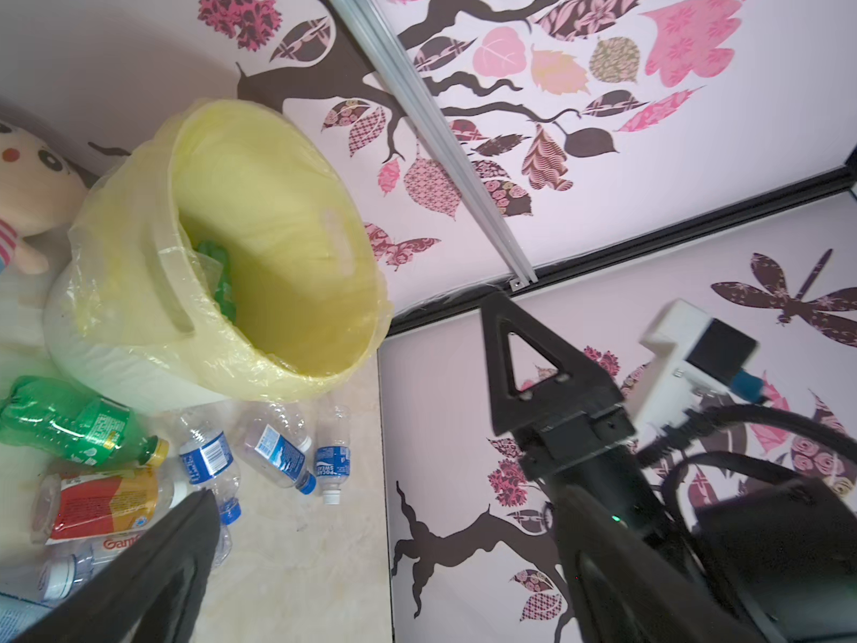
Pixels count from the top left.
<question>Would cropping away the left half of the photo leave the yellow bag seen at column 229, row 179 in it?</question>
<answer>no</answer>
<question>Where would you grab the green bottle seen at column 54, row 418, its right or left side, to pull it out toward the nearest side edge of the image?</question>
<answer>left</answer>
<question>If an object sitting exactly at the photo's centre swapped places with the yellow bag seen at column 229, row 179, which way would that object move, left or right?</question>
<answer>left</answer>
